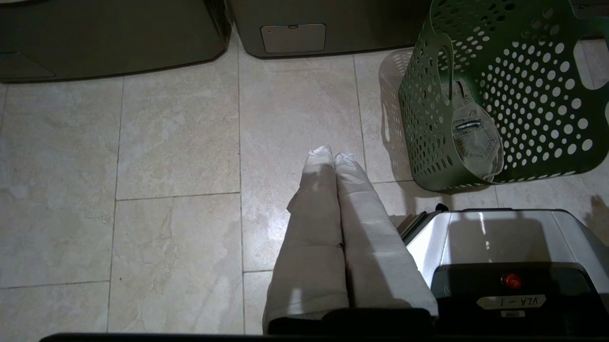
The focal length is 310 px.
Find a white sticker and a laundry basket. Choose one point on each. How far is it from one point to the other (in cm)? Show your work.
White sticker: pixel (504, 302), depth: about 51.8 cm
Laundry basket: pixel (497, 44), depth: about 71.6 cm
Gap across the image: about 53.2 cm
Depth gap = 71.6 - 51.8 = 19.8 cm
Distance = sqrt(gap across the image^2 + depth gap^2) = sqrt(53.2^2 + 19.8^2) = 56.8 cm
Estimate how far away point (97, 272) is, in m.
0.77
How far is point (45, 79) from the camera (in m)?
0.85
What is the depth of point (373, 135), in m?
0.83
